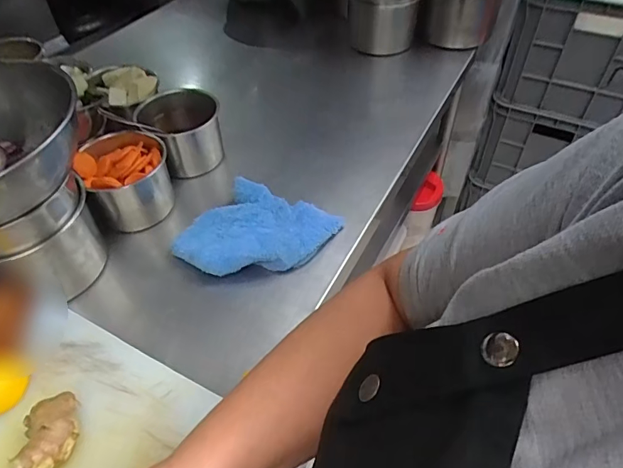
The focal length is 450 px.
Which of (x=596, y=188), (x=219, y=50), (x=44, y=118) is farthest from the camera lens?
(x=219, y=50)

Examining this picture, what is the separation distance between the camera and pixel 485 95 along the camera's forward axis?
1311 millimetres

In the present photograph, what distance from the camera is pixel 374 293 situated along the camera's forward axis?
33.7 centimetres

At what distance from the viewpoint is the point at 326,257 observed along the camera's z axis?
56.3 centimetres

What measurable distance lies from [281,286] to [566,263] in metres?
0.40

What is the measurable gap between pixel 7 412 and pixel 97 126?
1.182 feet

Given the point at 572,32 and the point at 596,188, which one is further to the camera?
the point at 572,32

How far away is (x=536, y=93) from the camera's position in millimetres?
1226

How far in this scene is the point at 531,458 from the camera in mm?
159

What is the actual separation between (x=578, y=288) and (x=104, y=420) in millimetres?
401

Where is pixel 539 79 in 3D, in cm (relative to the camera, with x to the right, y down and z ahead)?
(60.7, -41.1, 120.1)

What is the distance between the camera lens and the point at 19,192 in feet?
1.34

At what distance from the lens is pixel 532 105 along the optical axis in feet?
4.10

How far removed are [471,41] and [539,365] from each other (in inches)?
37.86

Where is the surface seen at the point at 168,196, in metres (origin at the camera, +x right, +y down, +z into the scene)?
(-0.194, -0.051, 0.613)

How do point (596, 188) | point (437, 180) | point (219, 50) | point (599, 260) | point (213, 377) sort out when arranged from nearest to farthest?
1. point (599, 260)
2. point (596, 188)
3. point (213, 377)
4. point (219, 50)
5. point (437, 180)

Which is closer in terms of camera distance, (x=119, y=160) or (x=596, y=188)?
(x=596, y=188)

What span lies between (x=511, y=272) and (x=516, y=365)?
0.04m

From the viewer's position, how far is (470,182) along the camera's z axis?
4.751 ft

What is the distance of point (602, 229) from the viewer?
0.17 meters

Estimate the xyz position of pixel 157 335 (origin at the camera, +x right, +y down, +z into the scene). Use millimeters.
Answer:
(-188, 124, 553)

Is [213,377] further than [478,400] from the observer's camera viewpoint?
Yes

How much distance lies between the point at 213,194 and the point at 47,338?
0.32 meters
